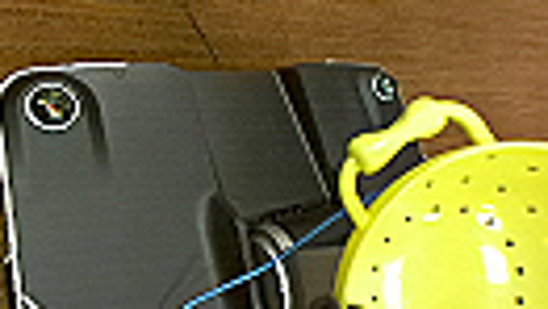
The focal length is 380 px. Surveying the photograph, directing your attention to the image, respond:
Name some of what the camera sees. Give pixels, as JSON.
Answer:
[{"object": "yellow-green colander", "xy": [491, 240]}]

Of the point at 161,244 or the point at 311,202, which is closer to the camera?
the point at 161,244

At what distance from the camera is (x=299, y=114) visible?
0.630m

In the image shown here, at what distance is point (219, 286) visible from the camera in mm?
435

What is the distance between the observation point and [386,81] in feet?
2.315

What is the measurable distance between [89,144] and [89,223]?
0.090 m

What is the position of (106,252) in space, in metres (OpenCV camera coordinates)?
(-0.178, 0.105, 0.404)

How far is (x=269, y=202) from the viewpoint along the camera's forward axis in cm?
54.4

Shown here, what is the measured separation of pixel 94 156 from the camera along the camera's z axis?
42.8 cm

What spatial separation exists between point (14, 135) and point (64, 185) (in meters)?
0.073

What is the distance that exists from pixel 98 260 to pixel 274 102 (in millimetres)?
356

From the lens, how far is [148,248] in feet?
1.380

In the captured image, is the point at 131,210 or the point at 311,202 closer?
the point at 131,210

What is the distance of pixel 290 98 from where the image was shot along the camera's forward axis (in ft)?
2.103

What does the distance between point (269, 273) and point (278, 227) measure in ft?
0.162

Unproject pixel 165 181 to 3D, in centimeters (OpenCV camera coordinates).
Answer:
(-12.9, 3.2, 45.0)

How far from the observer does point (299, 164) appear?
1.963ft
